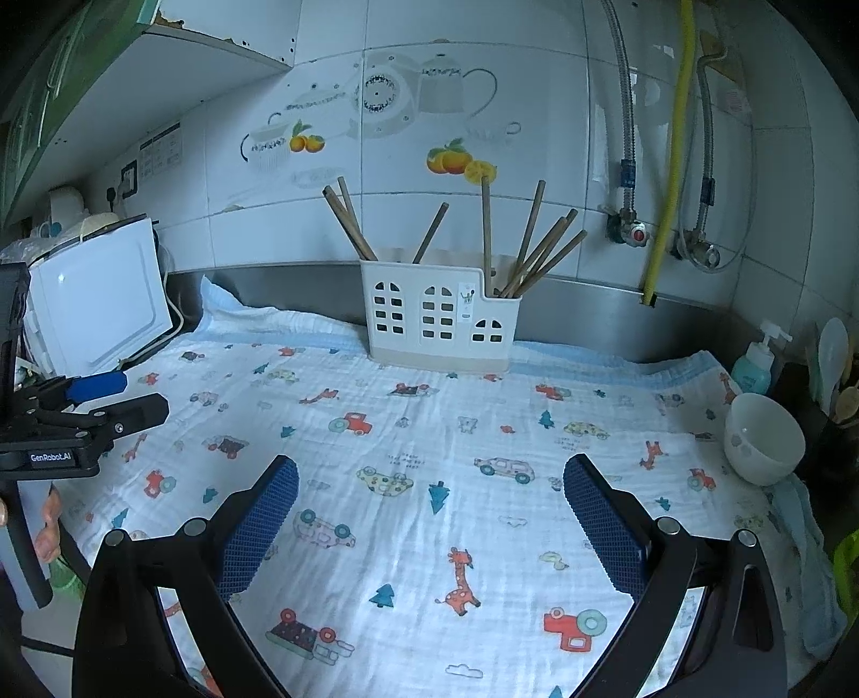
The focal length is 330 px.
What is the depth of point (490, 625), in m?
0.162
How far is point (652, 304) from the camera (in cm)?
42.0
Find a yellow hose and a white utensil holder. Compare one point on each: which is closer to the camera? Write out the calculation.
Yellow hose: at (675, 156), depth ≈ 28.4 cm
White utensil holder: at (430, 316), depth ≈ 39.3 cm
Comparison: 28.4 < 39.3
Closer: yellow hose
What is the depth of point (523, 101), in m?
0.334
